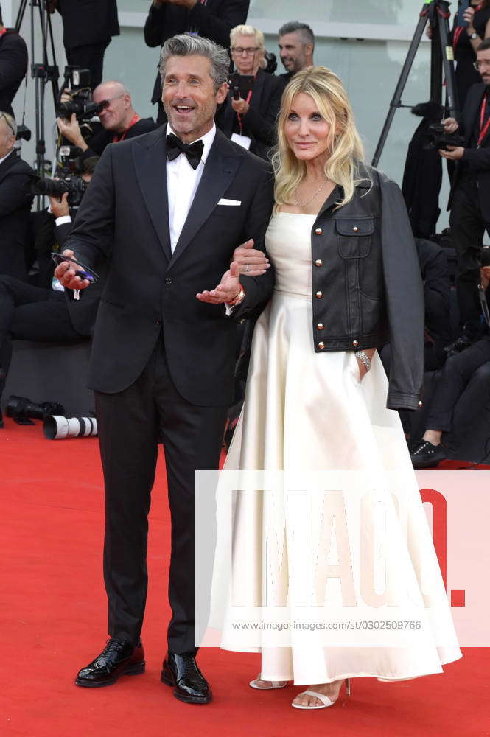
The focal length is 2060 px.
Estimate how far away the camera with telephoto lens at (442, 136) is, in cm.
1174.0
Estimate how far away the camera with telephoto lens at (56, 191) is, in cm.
1192.1
